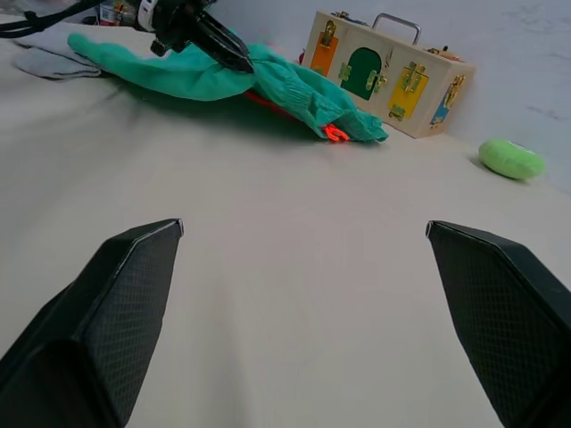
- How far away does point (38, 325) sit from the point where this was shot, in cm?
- 5.6 centimetres
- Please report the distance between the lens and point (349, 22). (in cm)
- 64.2 centimetres
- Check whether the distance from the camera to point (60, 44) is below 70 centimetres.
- Yes
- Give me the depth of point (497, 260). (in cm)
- 7.0 centimetres
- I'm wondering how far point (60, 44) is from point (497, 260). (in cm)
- 59.3 centimetres
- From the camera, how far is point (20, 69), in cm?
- 39.5 centimetres
